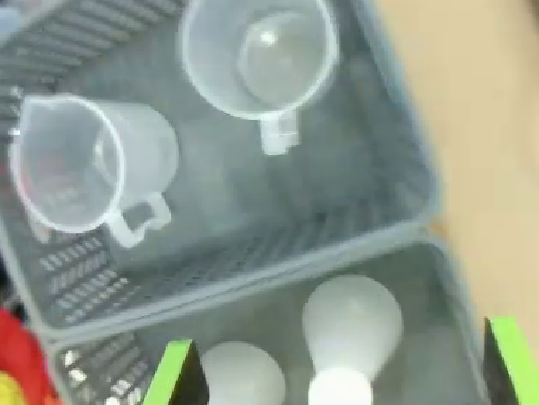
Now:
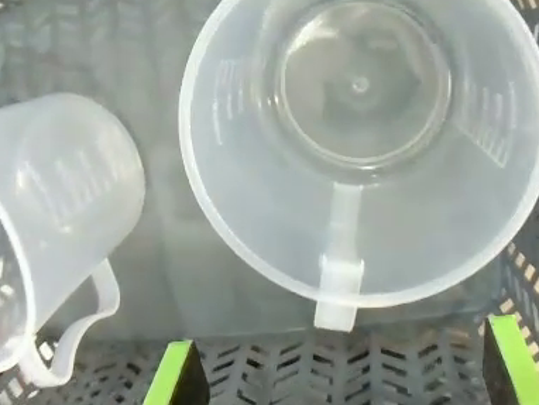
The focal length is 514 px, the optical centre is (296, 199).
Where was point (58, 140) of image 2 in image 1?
[127, 110]
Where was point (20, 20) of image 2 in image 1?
[91, 71]
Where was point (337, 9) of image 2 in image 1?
[264, 25]
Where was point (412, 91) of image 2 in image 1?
[314, 57]
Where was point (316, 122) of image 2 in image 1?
[266, 88]
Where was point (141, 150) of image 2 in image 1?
[173, 128]
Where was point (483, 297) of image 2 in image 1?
[395, 171]
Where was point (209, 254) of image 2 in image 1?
[222, 183]
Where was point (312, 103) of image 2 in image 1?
[262, 78]
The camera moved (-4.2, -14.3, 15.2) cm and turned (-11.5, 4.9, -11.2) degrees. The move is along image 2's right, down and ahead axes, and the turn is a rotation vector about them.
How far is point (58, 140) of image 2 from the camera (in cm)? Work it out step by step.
Match in image 1: (127, 110)
Lens distortion: too large to triangulate
Depth by eye ≈ 19.0 cm
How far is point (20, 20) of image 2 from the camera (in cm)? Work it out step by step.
Match in image 1: (91, 71)
Lens distortion: too large to triangulate
Depth by eye ≈ 23.6 cm
